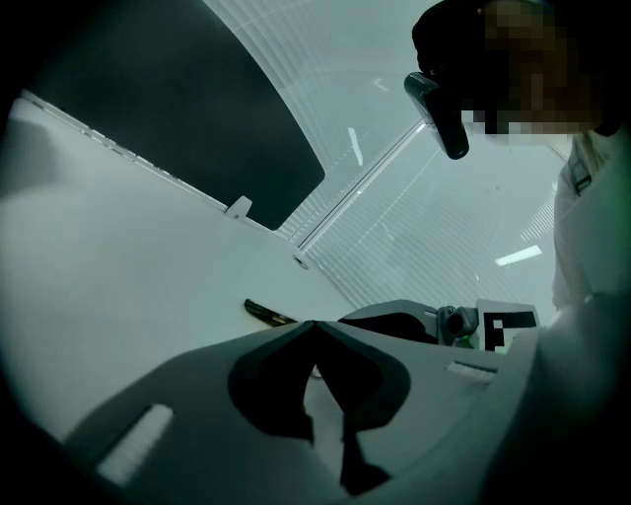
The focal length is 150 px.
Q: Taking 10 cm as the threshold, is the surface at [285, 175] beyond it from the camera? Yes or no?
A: yes
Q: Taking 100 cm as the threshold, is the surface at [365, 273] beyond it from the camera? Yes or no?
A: no
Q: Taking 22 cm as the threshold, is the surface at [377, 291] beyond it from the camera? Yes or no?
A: yes
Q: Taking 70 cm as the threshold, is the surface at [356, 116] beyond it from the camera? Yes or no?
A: no
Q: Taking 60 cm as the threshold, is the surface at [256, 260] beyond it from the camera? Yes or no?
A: no
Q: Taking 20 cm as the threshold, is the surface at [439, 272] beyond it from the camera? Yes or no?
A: yes
